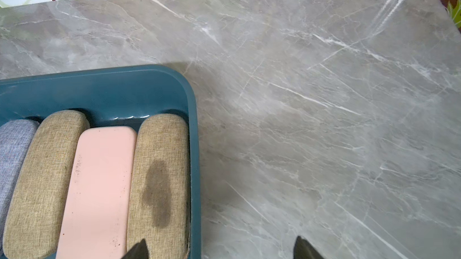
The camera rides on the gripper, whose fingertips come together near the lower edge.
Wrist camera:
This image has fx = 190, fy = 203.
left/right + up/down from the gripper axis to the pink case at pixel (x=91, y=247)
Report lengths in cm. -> left by 12.3, then down by 7.9
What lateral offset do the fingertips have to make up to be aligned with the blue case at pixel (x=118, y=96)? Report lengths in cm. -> left by 12.1
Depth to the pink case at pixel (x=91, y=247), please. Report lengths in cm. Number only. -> 18.6
